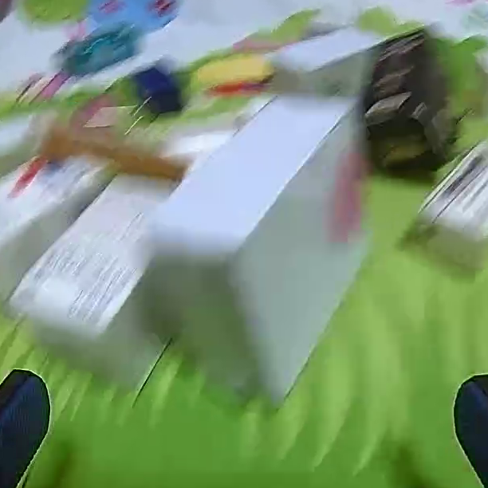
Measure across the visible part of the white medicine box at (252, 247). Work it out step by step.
Actual span ≈ 9.6 cm
Endpoints: (193, 355), (335, 100)
Span in the image = √((335 − 193)² + (355 − 100)²) = 292 px
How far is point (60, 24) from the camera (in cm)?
45.6
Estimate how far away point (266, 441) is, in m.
0.15
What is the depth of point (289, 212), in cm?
13.5
